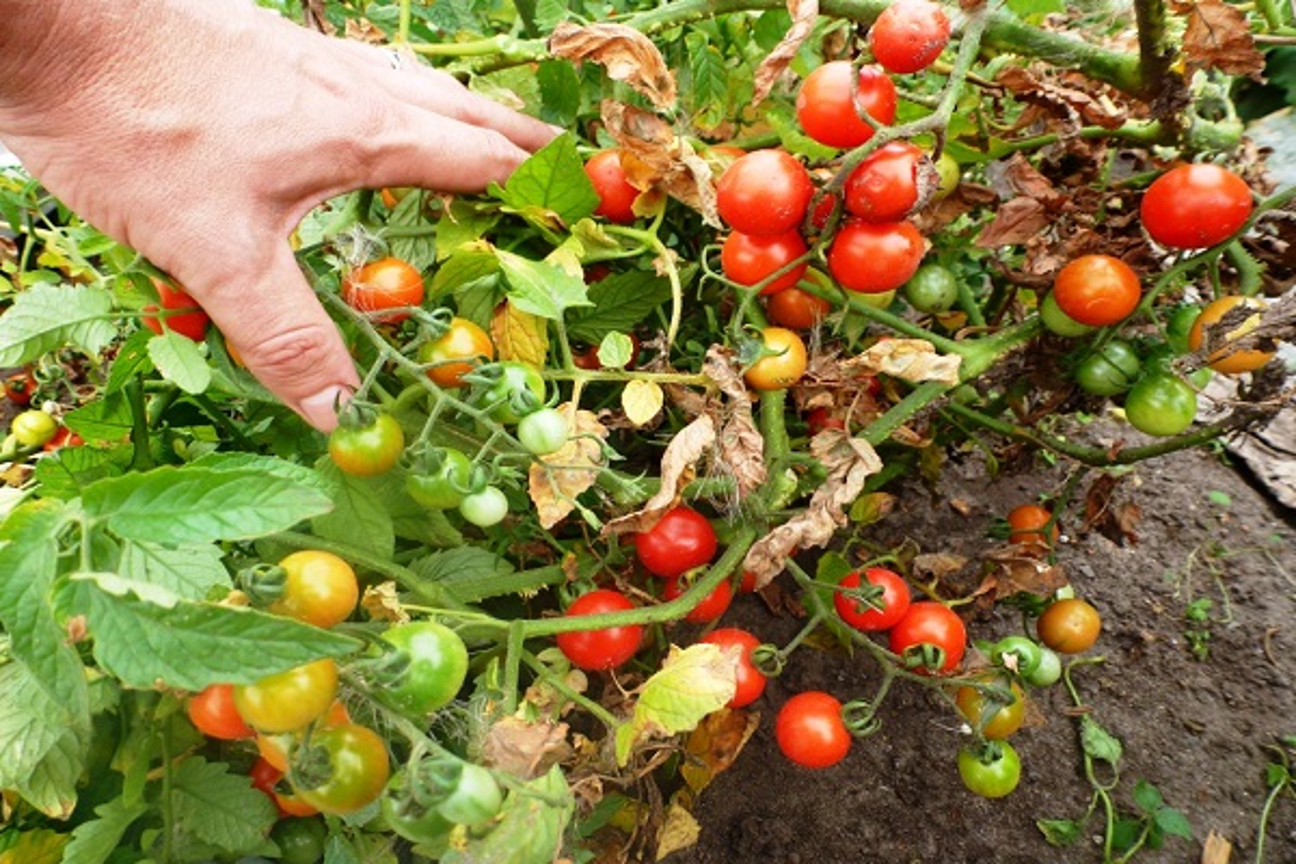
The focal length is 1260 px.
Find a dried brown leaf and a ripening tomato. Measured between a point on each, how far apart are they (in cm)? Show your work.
Dried brown leaf: at (618, 57), depth ≈ 37.8 cm
Ripening tomato: at (1195, 206), depth ≈ 36.5 cm
Gap in the image plane ≈ 17.4 cm
Depth gap = 37.8 - 36.5 = 1.3 cm
Straight-line distance = sqrt(gap in the image plane^2 + depth gap^2) = sqrt(17.4^2 + 1.3^2) = 17.4 cm
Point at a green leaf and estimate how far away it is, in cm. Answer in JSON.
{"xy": [197, 642], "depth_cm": 27.5}
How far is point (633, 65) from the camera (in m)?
0.378
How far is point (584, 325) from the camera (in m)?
0.424
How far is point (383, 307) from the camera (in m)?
0.378
